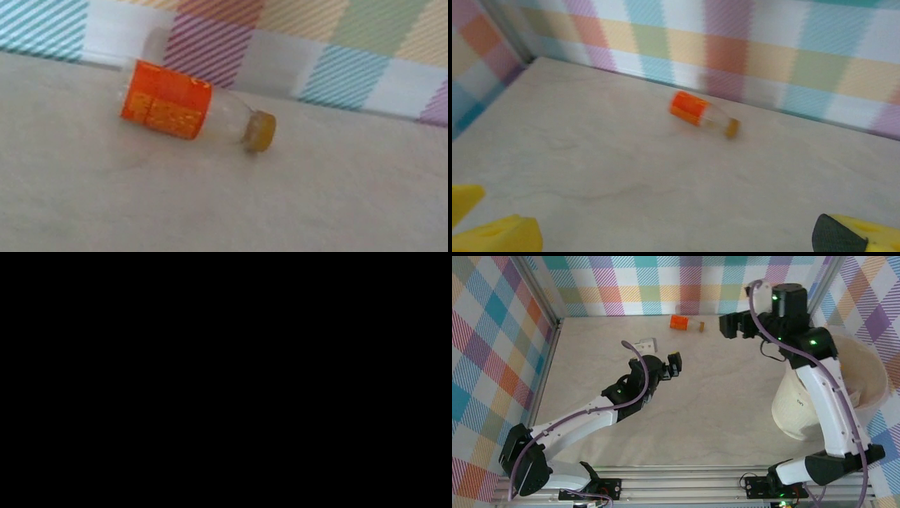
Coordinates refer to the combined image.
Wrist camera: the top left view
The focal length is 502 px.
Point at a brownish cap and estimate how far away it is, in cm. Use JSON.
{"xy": [260, 130], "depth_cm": 49.3}
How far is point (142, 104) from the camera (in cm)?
45.7
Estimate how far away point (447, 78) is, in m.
0.620
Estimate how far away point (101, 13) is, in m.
0.505
